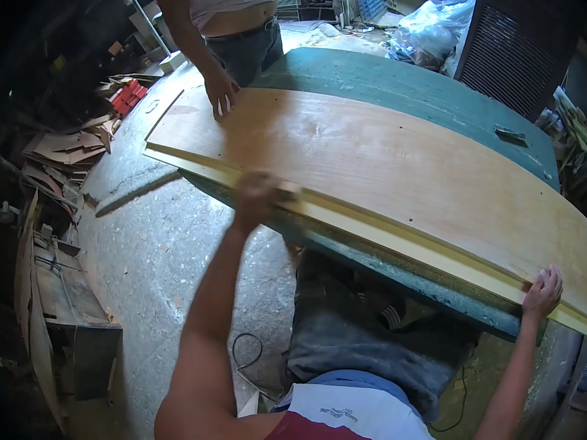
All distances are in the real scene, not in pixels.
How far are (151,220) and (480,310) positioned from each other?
201.1cm

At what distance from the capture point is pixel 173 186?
162.3 cm

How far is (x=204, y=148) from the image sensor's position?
63.2 centimetres

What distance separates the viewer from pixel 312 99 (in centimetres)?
58.7

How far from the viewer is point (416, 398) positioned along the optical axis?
12.73 inches

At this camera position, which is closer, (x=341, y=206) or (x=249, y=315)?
(x=341, y=206)

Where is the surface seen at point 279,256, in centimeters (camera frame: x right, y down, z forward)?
(-7.3, 19.6, 119.2)

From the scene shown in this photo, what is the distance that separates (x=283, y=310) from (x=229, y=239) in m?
0.77

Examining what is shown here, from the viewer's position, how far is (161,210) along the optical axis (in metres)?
1.57

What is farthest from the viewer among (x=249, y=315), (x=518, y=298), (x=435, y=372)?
(x=249, y=315)

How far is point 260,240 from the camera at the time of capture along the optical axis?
4.100ft

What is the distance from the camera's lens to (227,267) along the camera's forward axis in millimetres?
425

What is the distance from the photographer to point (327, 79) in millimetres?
692

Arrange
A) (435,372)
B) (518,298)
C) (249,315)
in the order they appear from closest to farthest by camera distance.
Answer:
1. (518,298)
2. (435,372)
3. (249,315)

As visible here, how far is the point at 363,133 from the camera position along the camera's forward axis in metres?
0.50

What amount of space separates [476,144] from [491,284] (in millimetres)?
360

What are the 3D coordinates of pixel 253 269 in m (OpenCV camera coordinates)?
(-0.218, 0.265, 1.193)

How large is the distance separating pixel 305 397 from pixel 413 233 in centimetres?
35.1

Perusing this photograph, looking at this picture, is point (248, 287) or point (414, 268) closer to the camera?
point (414, 268)

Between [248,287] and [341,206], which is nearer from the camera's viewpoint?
[341,206]

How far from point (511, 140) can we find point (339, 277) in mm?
752

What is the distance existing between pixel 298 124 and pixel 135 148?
2.33 meters

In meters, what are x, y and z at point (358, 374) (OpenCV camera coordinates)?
(0.128, 0.317, 0.367)
